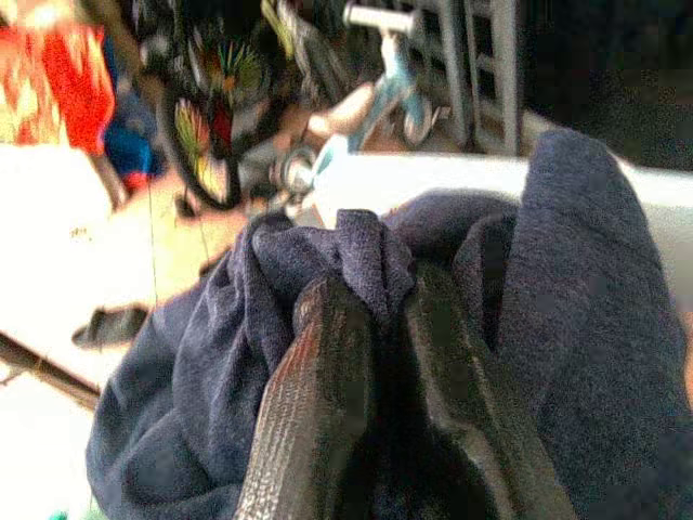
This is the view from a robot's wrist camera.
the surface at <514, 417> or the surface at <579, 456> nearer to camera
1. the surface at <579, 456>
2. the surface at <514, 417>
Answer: 2
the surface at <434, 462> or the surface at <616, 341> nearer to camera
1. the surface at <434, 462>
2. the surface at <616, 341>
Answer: 1
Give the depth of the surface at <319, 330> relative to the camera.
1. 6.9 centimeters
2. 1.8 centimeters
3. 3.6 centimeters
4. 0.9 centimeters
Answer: 1
